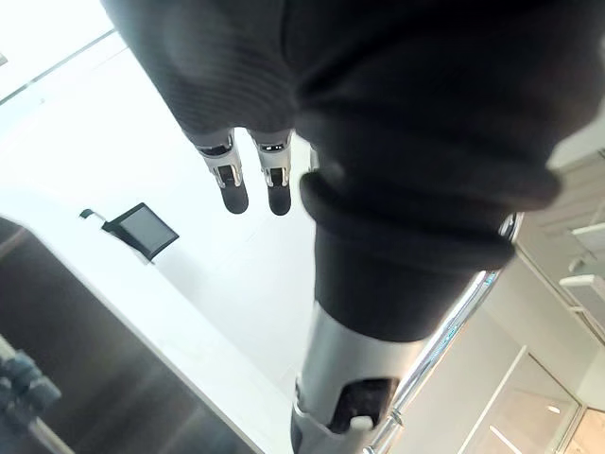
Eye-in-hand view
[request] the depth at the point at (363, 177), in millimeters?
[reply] Somewhere near 53 millimeters.
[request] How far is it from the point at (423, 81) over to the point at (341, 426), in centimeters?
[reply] My estimate is 7.2 centimeters.
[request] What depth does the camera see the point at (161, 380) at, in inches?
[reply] It's about 10.5 inches away.
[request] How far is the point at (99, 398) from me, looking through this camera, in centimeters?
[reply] 24.9 centimeters from the camera.
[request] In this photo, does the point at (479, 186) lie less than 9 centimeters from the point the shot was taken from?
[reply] yes
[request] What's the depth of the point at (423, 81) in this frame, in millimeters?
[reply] 42 millimeters, roughly.
